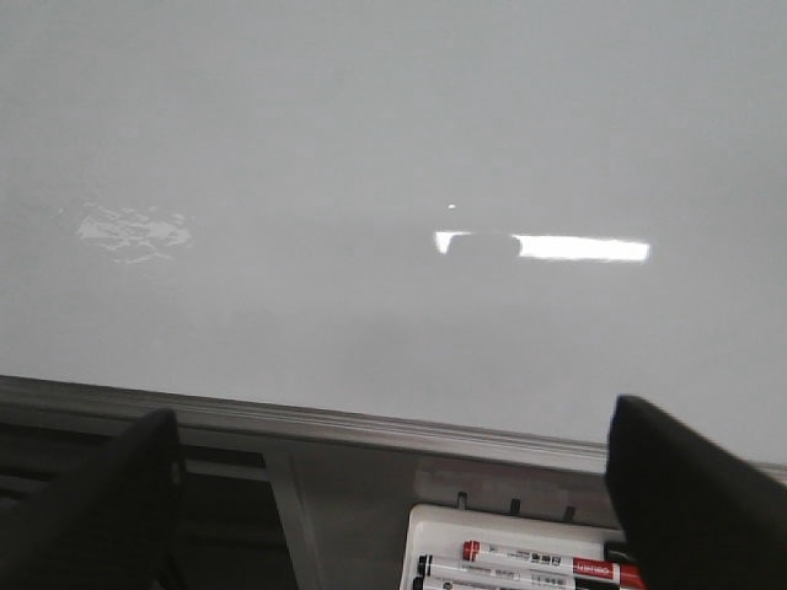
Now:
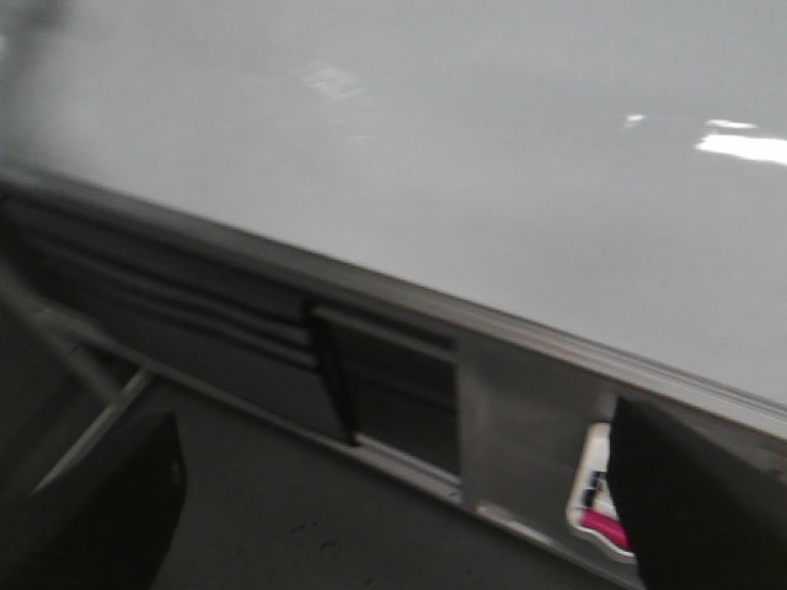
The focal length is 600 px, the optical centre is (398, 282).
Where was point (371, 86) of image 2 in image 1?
[132, 212]
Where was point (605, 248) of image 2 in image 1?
[371, 328]
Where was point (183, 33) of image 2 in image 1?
out of view
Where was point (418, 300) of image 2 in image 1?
[208, 413]
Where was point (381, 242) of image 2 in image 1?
[162, 362]
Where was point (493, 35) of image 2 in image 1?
[239, 156]
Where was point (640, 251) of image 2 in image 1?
[400, 325]
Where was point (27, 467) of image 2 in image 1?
out of view
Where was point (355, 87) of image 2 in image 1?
[116, 215]
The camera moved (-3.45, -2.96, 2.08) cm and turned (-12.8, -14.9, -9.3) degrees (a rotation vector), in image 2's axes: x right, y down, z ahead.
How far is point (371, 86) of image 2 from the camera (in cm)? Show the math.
In image 1: (132, 212)
Lens distortion: small
Corrected for the turn = (132, 212) rotated by (12.8, 14.9, 9.3) degrees = (318, 51)
Parallax in x = 318 - 371 = -53 px
Pixels from centre = 318 - 398 = -80 px
Depth = (focal length × move right - pixels from centre × move ahead) / parallax = (600 × (-3.45) - (-80) × 2.08) / (-53) = (-2070 - (-166.4)) / (-53) = -1903.6 / (-53) = 35.9 cm
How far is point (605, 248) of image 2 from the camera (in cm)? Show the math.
In image 1: (371, 328)
Lens distortion: small
Corrected for the turn = (371, 328) rotated by (12.8, 14.9, 9.3) degrees = (533, 201)
Parallax in x = 533 - 605 = -72 px
Pixels from centre = 533 - 398 = 135 px
Depth = (focal length × move right - pixels from centre × move ahead) / parallax = (600 × (-3.45) - 135 × 2.08) / (-72) = (-2070 - 280.8) / (-72) = -2350.8 / (-72) = 32.7 cm
